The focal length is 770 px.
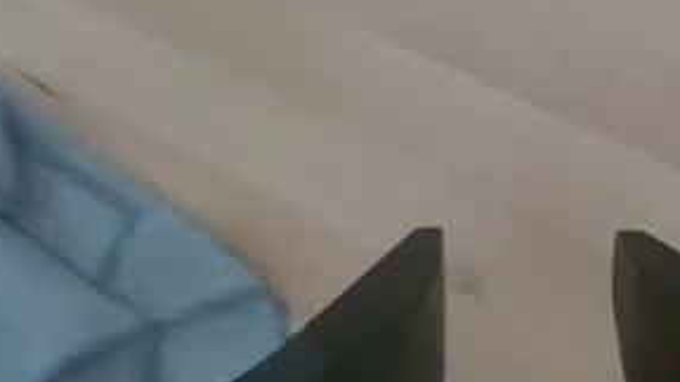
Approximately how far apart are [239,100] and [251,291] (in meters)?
0.095

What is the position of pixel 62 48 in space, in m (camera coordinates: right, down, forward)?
(-0.143, -0.076, 0.427)

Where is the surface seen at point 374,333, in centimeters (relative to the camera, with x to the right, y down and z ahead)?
(0.3, 1.3, 7.2)

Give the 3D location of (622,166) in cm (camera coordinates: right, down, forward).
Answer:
(13.1, -1.1, 33.8)

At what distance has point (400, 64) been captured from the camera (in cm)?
37.1

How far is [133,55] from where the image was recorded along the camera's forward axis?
0.414m

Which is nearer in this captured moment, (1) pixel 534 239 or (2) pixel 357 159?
(1) pixel 534 239

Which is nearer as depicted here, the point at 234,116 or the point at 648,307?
the point at 648,307

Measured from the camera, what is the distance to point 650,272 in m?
0.084

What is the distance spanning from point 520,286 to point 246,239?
137 mm

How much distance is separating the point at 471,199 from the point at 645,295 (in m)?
0.274

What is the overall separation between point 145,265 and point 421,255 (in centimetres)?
32.3

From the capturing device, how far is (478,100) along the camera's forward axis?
359mm

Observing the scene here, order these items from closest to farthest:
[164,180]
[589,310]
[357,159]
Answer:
[589,310] → [357,159] → [164,180]

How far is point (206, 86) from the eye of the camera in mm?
402

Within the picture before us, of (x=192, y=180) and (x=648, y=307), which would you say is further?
(x=192, y=180)

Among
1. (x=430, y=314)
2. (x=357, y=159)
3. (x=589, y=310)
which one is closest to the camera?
(x=430, y=314)

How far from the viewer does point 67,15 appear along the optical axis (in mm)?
426

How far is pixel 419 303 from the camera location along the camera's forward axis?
0.078 m

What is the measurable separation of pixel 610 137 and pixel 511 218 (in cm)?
6.0

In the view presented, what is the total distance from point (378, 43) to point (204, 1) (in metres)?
0.096

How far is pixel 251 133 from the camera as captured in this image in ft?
1.291

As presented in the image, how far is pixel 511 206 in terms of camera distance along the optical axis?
35.3 centimetres
